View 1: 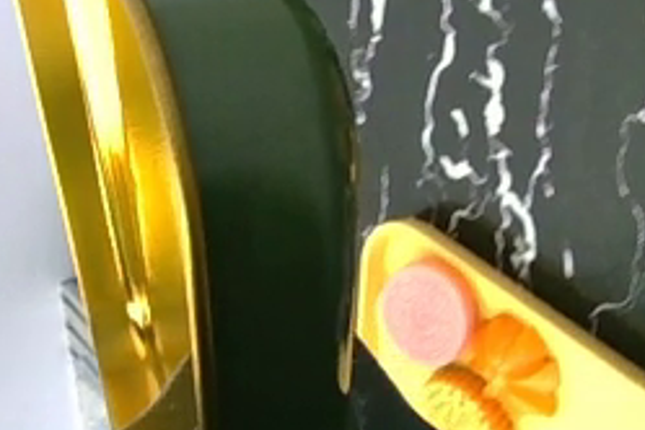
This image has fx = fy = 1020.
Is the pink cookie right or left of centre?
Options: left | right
right
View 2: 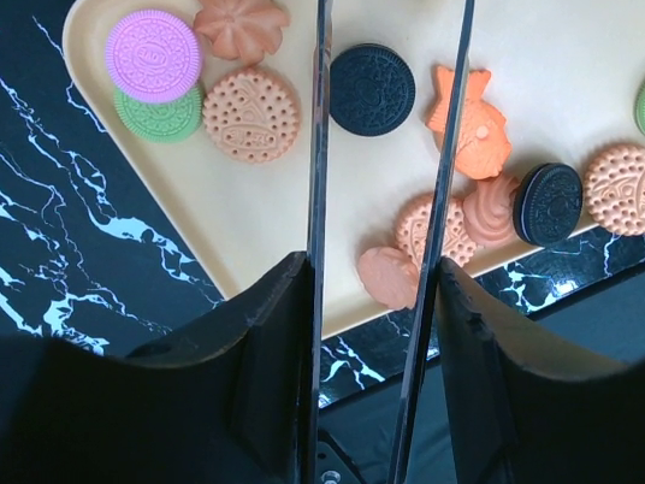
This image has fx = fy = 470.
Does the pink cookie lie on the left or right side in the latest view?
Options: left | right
left
